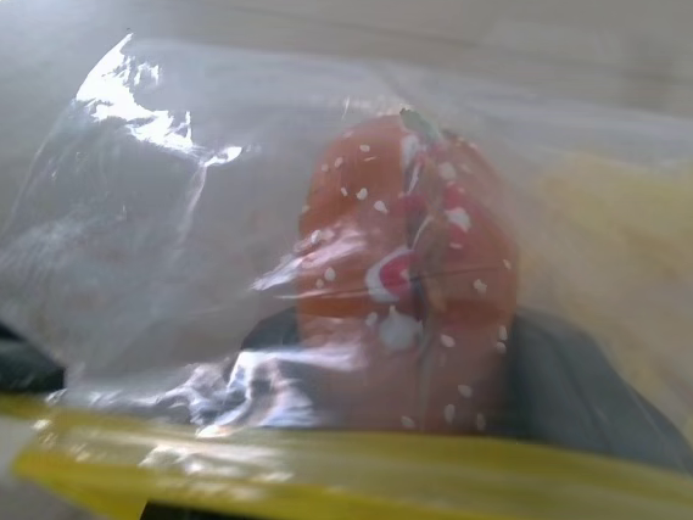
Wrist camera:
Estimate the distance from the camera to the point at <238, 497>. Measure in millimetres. 64 mm
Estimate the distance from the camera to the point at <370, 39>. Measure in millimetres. 230 mm
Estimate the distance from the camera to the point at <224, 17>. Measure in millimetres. 293 mm
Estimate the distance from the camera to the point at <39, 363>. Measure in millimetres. 82 mm
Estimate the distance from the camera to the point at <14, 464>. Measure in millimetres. 68 mm
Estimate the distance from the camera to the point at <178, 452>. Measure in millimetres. 70 mm
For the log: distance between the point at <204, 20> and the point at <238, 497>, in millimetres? 306 mm
